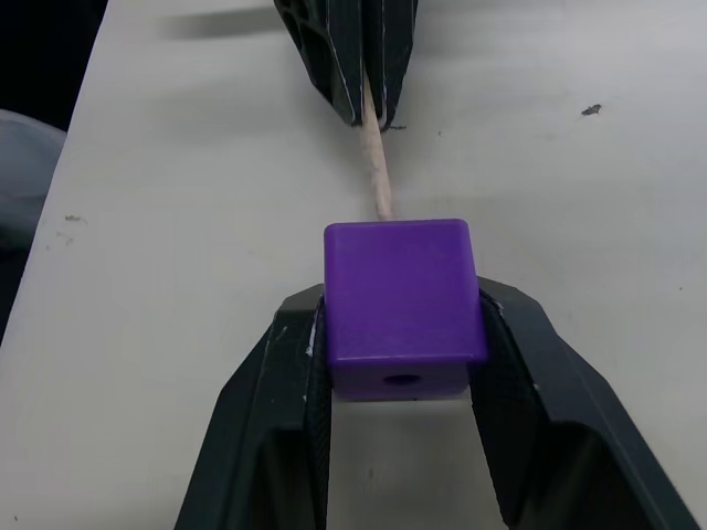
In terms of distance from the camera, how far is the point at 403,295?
0.077 m

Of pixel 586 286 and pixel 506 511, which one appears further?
pixel 586 286

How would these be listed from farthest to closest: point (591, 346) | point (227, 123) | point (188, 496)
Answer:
point (227, 123), point (591, 346), point (188, 496)

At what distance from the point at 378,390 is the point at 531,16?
0.138 meters

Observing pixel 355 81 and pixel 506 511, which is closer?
pixel 506 511

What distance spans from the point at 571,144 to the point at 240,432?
0.118 meters

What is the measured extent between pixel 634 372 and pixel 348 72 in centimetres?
9.3

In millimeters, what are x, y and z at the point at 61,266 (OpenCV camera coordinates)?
(-76, 1, 111)

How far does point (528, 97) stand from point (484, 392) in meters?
0.097

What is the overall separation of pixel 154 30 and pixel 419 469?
161 mm

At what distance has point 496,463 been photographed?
7.2cm

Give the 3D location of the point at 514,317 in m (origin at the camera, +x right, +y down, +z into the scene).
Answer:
(0.027, 0.009, 0.073)

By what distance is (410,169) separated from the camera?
0.120 meters

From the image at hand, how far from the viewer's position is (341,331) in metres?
0.075

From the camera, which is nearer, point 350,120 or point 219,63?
point 350,120

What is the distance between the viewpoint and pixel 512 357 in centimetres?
6.7

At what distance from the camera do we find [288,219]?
0.115m

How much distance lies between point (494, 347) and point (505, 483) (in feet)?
0.070

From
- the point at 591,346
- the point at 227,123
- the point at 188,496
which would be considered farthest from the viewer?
the point at 227,123

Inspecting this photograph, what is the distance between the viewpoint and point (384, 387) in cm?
8.3

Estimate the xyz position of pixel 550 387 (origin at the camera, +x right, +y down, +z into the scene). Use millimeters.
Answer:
(28, 18, 60)

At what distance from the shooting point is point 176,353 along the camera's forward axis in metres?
0.099

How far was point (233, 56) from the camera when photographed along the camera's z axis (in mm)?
142
